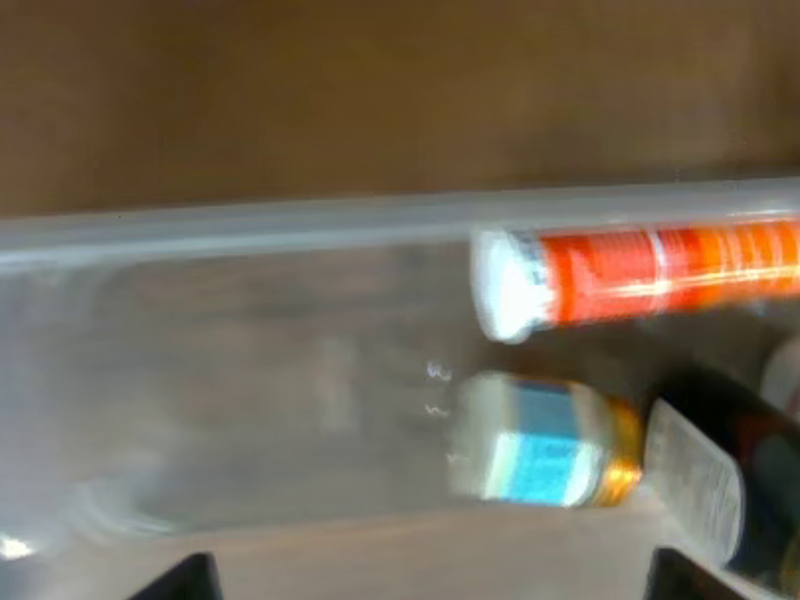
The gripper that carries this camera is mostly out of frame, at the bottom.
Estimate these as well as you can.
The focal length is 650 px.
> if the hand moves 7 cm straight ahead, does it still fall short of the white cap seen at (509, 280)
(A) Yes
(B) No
A
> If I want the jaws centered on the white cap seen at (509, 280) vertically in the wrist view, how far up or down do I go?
1.1 cm up.
